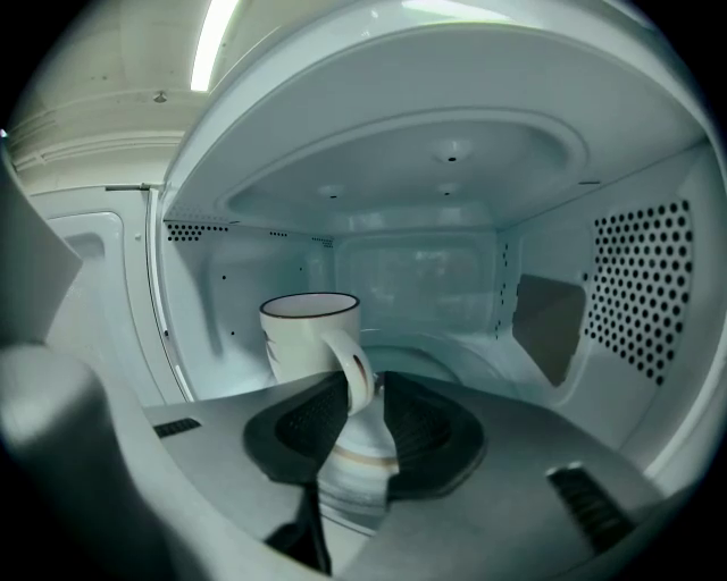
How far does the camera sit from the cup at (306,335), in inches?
3.7 inches

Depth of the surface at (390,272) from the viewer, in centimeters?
28.3 centimeters

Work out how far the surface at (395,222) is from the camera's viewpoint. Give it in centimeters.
22.4 centimeters

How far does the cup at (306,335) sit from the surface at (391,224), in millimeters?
194 millimeters

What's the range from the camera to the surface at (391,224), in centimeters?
22.9 centimeters

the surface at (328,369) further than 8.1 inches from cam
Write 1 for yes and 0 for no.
0

